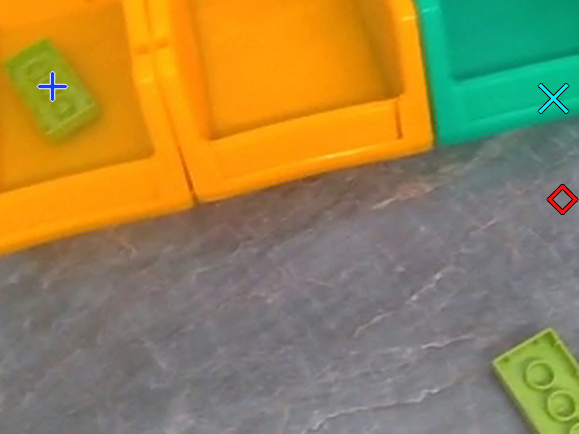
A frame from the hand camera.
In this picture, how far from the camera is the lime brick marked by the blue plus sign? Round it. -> 0.44 metres
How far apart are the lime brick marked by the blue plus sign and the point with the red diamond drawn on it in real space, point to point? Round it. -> 0.29 metres
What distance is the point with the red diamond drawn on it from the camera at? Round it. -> 0.37 metres
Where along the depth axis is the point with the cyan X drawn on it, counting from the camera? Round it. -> 0.36 metres
